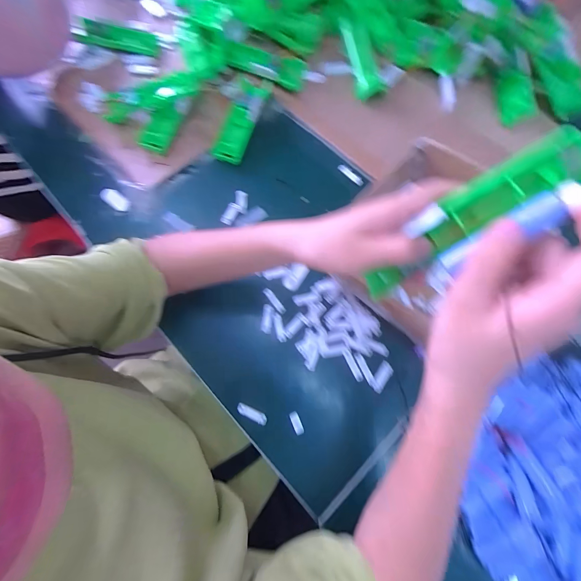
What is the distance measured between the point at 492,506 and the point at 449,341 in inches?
10.90

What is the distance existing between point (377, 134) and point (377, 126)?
1.3 centimetres

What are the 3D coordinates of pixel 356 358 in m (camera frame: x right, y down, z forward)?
(0.090, 0.092, 0.392)

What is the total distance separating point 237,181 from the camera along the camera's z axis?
481 mm

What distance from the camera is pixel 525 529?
0.312 m

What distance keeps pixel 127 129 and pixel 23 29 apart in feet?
0.583

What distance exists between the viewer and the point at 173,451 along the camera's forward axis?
12.58 inches

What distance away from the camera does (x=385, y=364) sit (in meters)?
0.384

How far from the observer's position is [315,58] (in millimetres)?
542

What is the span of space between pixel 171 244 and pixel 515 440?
0.461 m

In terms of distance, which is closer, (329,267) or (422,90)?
(329,267)

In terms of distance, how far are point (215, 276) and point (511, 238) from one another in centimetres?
26.8

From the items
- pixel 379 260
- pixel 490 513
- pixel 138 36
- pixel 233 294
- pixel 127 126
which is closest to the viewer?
pixel 379 260

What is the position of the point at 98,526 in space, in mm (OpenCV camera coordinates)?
(-131, 161, 197)

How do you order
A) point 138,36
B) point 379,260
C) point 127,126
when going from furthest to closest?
point 138,36
point 127,126
point 379,260

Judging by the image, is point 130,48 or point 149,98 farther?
point 130,48

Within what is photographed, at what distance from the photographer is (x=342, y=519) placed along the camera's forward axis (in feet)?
1.081

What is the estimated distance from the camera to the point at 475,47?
500 millimetres

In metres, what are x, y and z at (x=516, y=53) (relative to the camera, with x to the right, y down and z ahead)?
(0.382, -0.400, 0.488)

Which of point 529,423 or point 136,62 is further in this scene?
point 136,62

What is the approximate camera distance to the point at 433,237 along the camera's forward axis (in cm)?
21.3

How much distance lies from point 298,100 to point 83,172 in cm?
40.1

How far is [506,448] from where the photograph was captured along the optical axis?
13.43 inches
